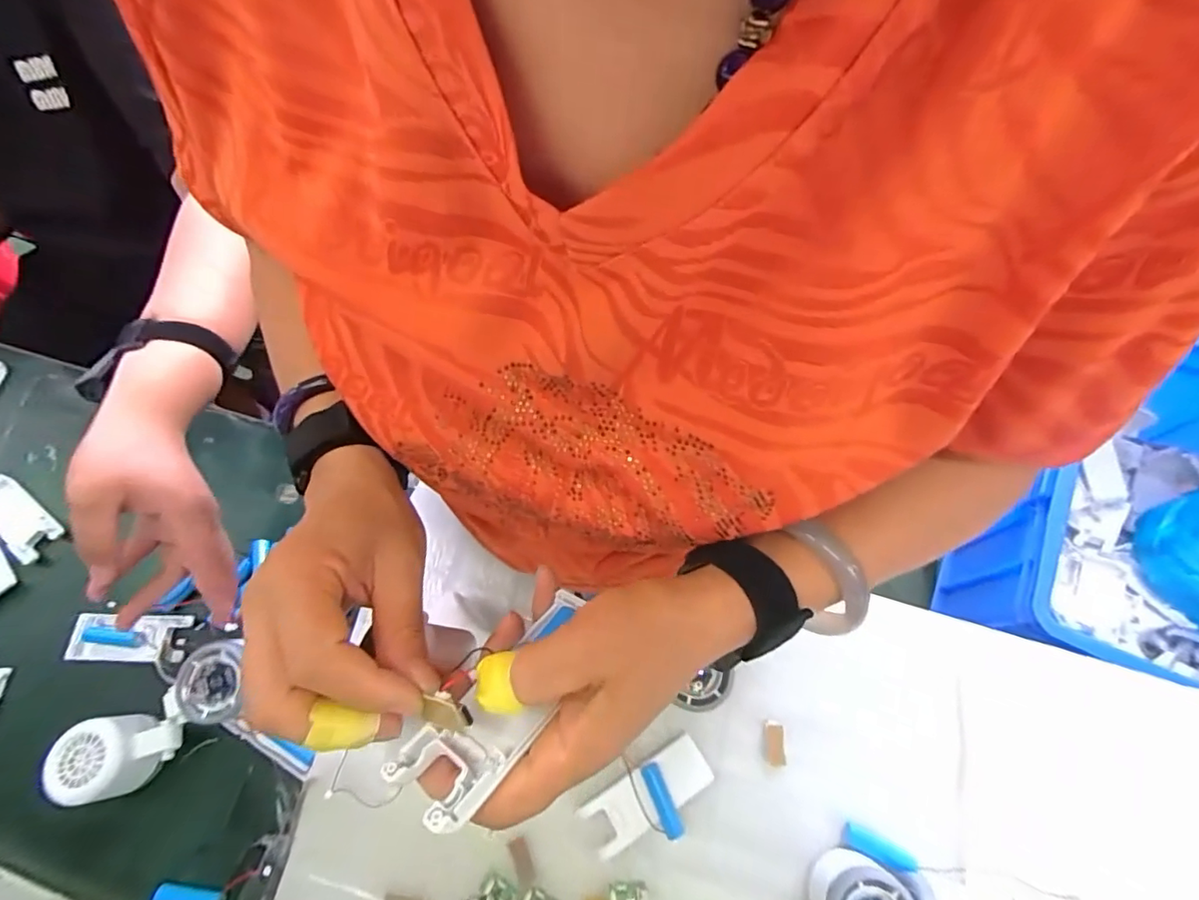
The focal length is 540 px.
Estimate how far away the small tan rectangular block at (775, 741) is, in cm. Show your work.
Edges: (772, 720), (775, 767)
Actual size ≈ 3.8 cm
Apparent size = √((775 - 772)² + (767 - 720)²) = 47 px
Distance from the camera = focal length × actual size / apparent size = 540 × 3.8 / 47 = 43.7 cm
